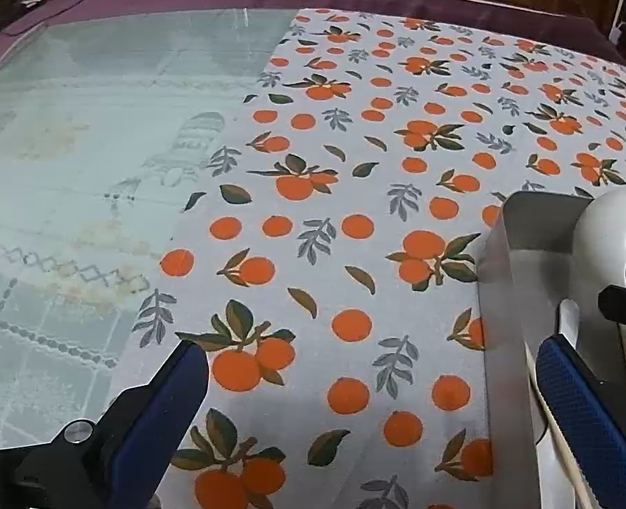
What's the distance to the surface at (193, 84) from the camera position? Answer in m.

The surface at (193, 84) lies at roughly 0.409 m from the camera.

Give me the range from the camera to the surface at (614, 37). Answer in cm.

From where the picture was taken, the surface at (614, 37) is about 83.1 cm away.

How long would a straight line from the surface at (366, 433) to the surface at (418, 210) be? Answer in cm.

Going straight from the surface at (366, 433) to the surface at (418, 210) covers 16.0 cm.

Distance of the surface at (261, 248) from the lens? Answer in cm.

In camera coordinates, the surface at (261, 248) has a depth of 26.9 cm.

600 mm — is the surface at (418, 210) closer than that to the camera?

Yes

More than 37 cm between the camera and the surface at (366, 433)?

No

